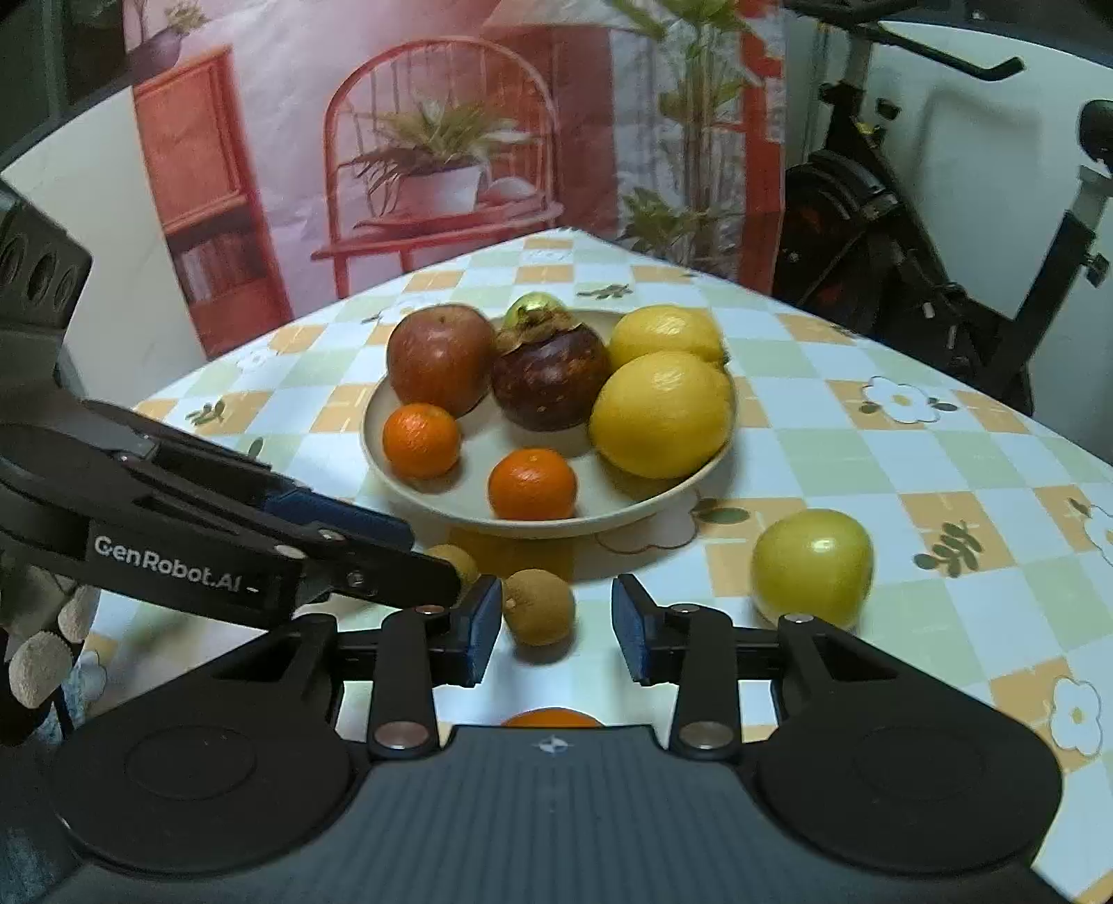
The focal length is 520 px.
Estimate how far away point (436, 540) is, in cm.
21.9
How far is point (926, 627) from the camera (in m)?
0.159
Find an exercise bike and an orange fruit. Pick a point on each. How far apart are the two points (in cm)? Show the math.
Exercise bike: pixel (860, 261), depth ≈ 87.9 cm
Orange fruit: pixel (531, 485), depth ≈ 19.9 cm
Gap in the image plane ≈ 76.4 cm
Depth gap = 87.9 - 19.9 = 68.0 cm
Total distance = sqrt(gap in the image plane^2 + depth gap^2) = sqrt(76.4^2 + 68.0^2) = 102.3 cm
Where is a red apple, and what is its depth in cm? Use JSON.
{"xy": [442, 346], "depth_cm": 24.9}
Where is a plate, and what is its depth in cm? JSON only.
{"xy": [461, 494], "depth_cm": 23.6}
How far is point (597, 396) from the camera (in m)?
0.241
